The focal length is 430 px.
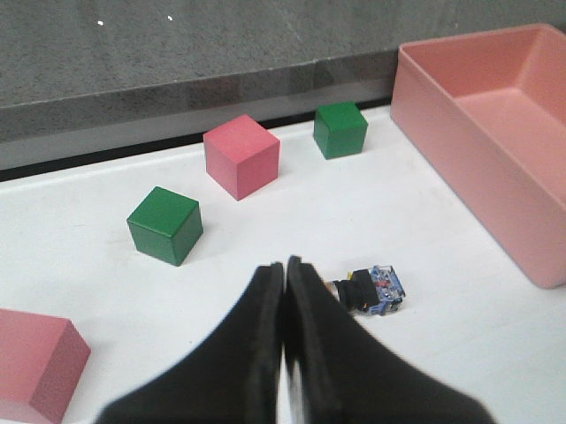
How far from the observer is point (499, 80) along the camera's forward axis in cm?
63.6

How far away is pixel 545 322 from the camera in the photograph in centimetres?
39.2

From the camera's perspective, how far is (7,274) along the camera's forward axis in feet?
1.359

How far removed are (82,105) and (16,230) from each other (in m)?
0.144

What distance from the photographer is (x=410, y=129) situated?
552 millimetres

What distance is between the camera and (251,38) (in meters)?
0.540

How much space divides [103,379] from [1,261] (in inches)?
6.66

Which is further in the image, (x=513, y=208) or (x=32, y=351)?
(x=513, y=208)

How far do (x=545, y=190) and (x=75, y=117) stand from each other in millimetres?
456

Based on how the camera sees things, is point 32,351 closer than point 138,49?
Yes

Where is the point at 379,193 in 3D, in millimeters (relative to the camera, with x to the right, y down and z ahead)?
(110, 2, 498)

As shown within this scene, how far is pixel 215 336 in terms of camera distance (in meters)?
0.081

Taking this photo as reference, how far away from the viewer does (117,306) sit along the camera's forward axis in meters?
0.396

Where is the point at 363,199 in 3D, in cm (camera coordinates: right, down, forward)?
(9.0, 0.8, 49.2)

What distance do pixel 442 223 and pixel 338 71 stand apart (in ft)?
0.720

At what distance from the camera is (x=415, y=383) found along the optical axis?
0.064 metres

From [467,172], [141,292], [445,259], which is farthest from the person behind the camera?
[467,172]

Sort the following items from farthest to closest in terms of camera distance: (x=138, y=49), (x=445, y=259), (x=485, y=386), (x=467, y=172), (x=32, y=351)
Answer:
1. (x=138, y=49)
2. (x=467, y=172)
3. (x=445, y=259)
4. (x=485, y=386)
5. (x=32, y=351)

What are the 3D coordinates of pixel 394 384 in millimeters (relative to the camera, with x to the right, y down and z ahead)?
(16, 28, 64)

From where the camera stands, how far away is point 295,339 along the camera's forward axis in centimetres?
9.5

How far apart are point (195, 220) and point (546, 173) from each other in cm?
41.4

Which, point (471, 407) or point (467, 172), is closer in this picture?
point (471, 407)
